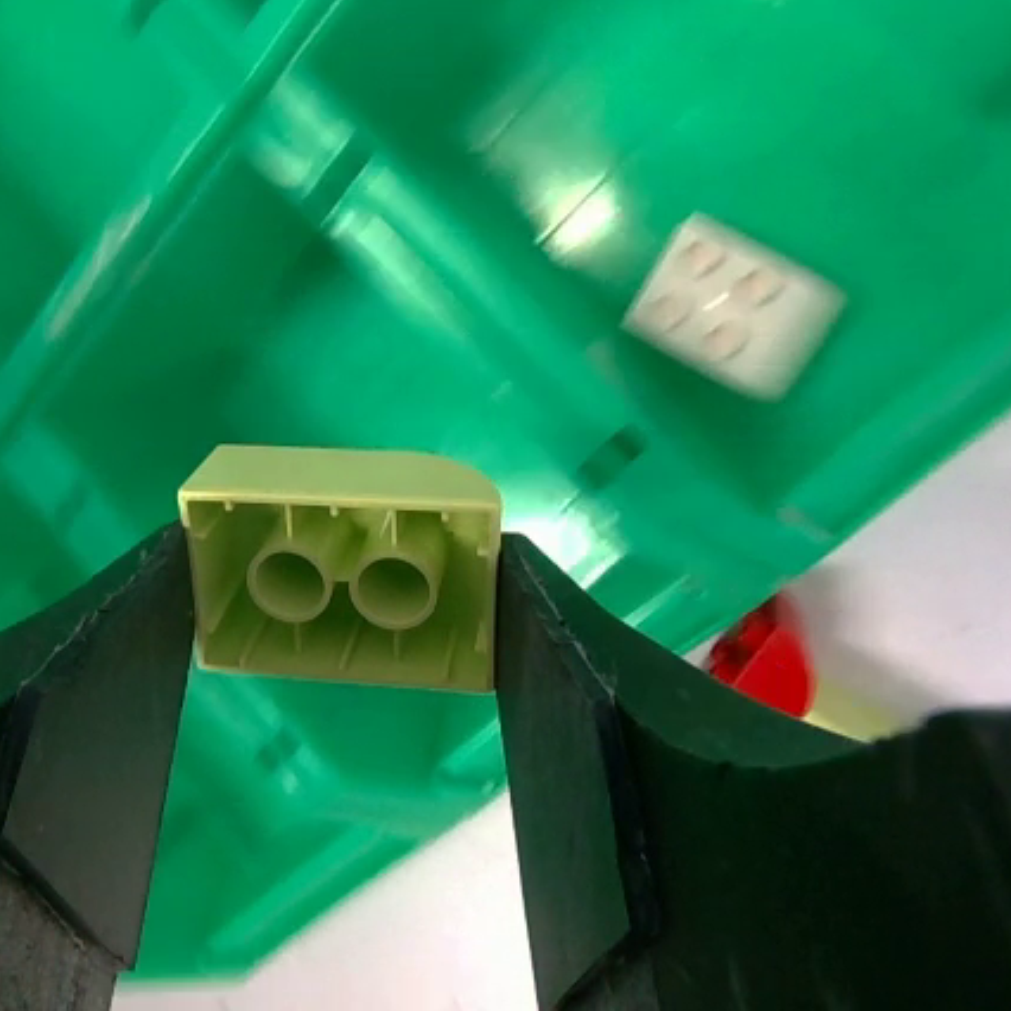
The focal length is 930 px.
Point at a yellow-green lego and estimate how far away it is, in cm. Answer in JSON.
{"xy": [342, 561], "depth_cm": 13.6}
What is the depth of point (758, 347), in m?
0.242
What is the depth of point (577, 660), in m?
0.092
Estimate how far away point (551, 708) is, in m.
0.099
